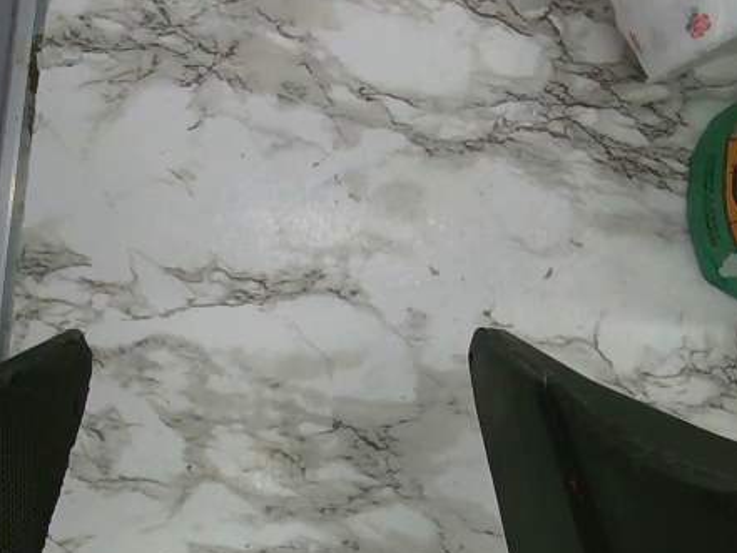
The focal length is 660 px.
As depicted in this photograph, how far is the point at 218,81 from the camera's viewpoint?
334mm

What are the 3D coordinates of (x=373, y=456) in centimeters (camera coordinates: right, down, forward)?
(0.2, 8.9, 32.7)

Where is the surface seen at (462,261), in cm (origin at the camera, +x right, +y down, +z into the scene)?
(4.6, -0.8, 32.9)

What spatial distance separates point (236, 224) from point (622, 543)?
27.3cm

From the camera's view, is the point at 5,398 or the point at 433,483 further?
the point at 433,483

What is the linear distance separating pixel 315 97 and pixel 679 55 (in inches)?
6.46

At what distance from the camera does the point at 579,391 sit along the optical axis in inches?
4.17

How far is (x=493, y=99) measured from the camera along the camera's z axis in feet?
1.087

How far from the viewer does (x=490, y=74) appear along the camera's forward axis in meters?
0.332

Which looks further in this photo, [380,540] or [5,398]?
[380,540]

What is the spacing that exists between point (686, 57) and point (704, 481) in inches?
9.60

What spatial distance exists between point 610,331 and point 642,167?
0.081 metres

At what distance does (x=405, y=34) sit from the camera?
0.333 m

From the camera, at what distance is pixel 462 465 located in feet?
1.070

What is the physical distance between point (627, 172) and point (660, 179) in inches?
0.63

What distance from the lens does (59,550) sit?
0.328m

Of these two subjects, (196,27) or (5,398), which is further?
(196,27)

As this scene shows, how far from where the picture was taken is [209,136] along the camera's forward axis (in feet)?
1.092

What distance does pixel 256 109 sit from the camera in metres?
0.333

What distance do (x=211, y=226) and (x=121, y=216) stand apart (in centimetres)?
4.9

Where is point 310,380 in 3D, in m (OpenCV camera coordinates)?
(-0.030, 0.052, 0.329)
